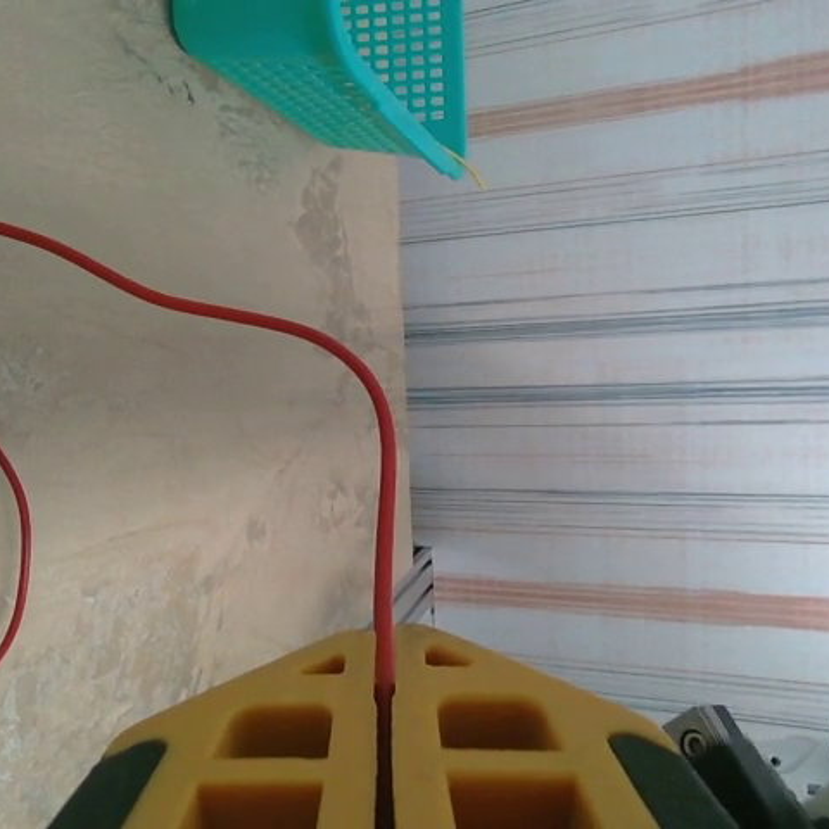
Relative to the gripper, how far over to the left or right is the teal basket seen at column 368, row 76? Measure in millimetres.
6 millimeters to the left
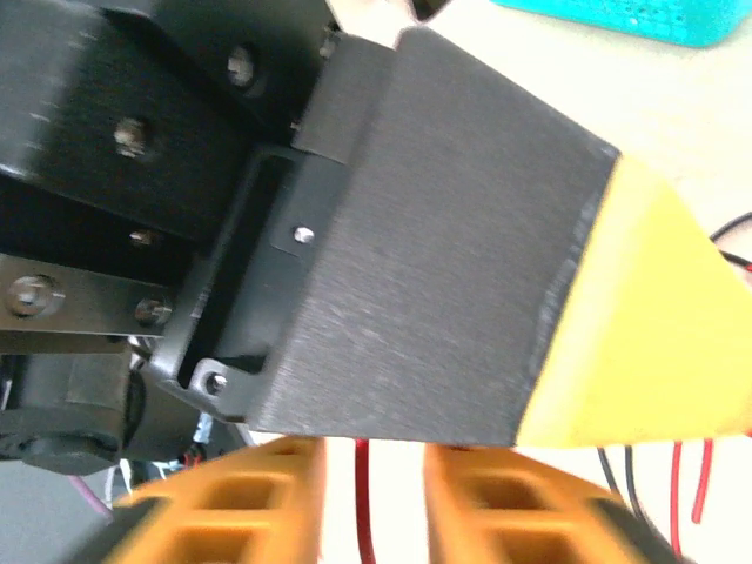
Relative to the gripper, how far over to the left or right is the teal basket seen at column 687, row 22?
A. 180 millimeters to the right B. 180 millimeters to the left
A
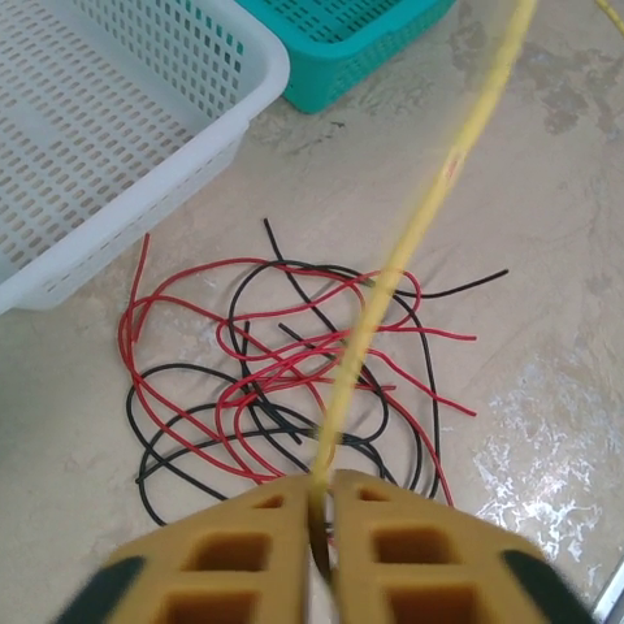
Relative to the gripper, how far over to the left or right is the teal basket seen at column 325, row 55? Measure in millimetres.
5 millimeters to the right
